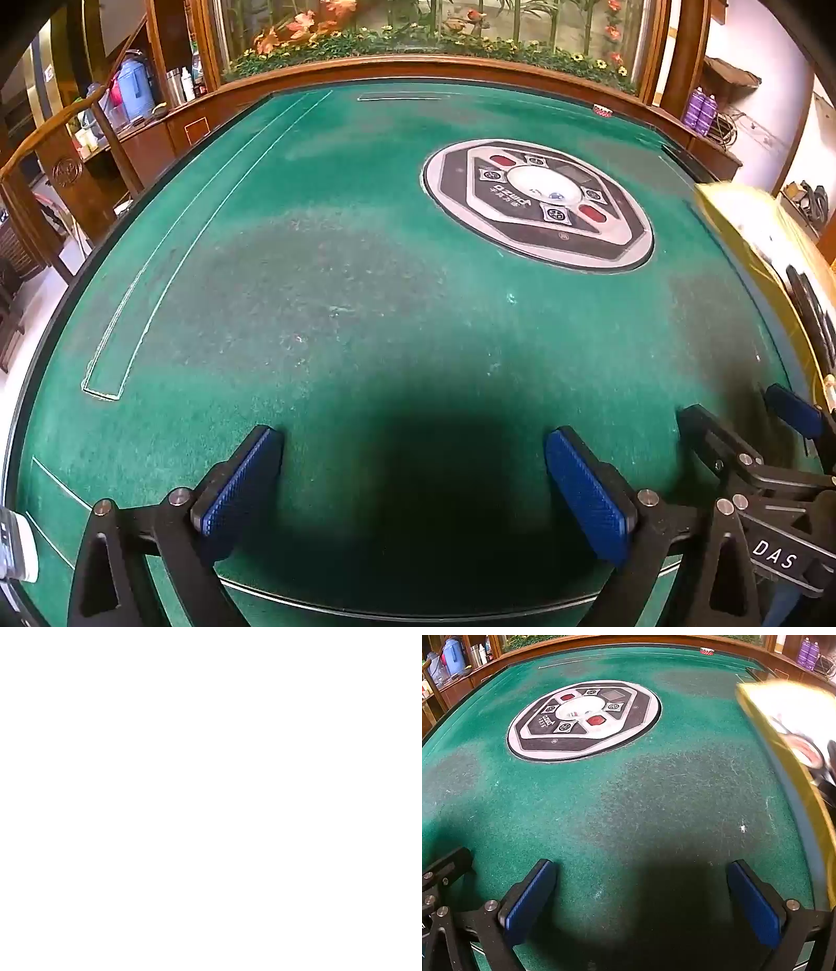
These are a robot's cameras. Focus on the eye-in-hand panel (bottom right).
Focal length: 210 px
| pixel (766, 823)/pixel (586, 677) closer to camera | Pixel (766, 823) |
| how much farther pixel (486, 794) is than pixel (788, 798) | 2.2 centimeters |
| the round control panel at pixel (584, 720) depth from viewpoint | 21.2 centimeters |
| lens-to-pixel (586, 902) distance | 10.5 centimeters |
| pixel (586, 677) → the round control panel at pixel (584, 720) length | 16.0 centimeters |
